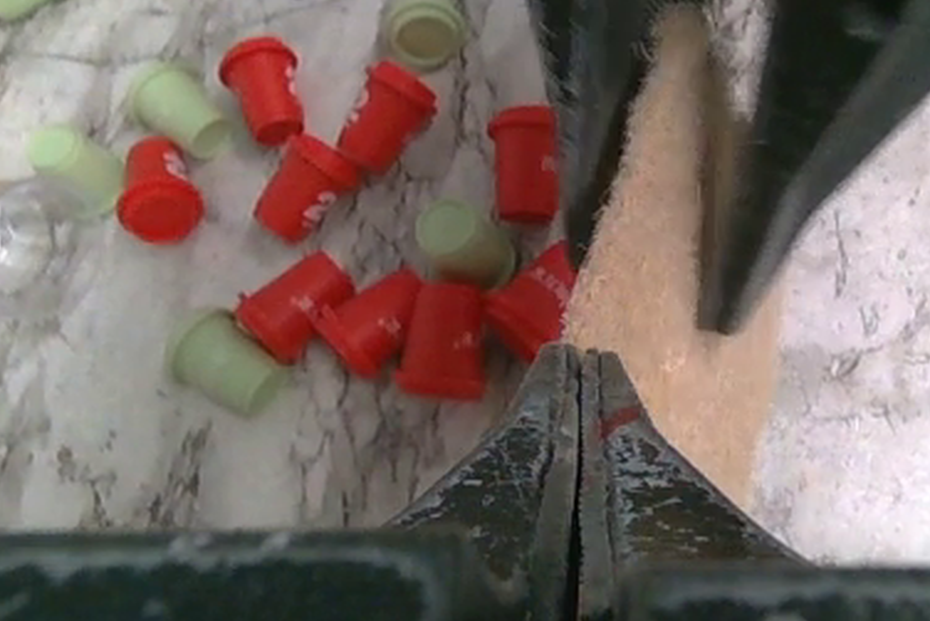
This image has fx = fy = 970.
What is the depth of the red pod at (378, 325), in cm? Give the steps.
Physical size ≈ 2.8 cm
Edges: (361, 292), (394, 356)
Size in pixels = √((394 − 361)² + (356 − 292)²) = 72 px
Distance from the camera = focal length × physical size ÷ size in pixels = 970 × 2.8 ÷ 72 = 37.7 cm
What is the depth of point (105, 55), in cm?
50.6
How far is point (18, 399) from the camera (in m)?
0.434
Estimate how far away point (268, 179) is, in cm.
45.0
